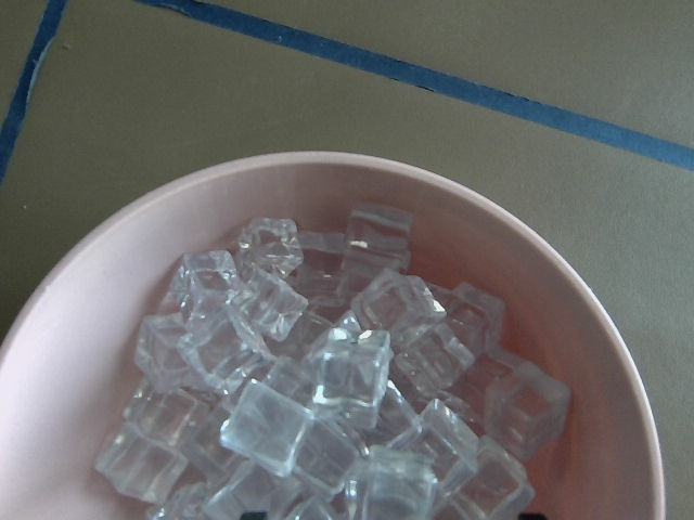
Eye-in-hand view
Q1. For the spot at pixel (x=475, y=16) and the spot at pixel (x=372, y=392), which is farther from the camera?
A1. The spot at pixel (x=475, y=16).

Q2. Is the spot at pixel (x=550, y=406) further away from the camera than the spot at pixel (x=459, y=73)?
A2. No.

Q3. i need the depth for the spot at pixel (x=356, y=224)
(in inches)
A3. 7.1 in.

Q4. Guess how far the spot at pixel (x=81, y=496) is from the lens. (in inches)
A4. 7.3 in.

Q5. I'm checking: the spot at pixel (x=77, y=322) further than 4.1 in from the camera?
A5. Yes.

